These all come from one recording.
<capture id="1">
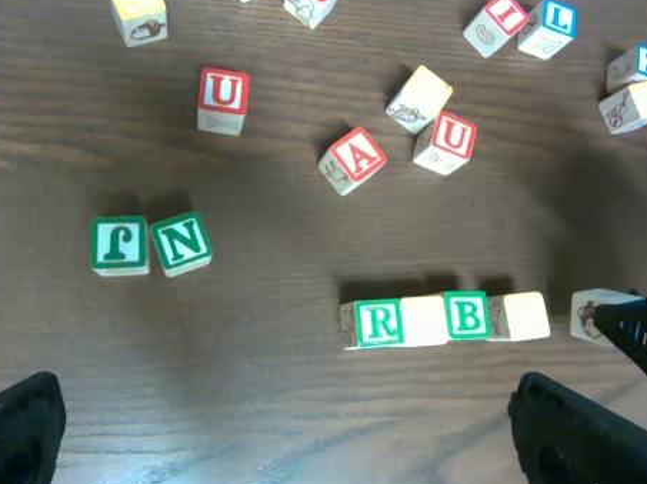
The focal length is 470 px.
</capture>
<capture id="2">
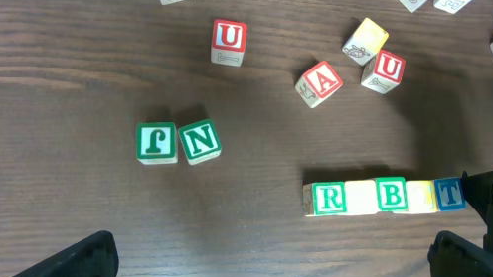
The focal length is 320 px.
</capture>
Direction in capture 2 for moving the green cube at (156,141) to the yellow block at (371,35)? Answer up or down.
up

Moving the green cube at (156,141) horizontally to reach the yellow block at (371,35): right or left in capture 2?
right

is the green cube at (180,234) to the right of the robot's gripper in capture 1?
no

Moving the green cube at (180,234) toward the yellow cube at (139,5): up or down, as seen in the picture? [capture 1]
up

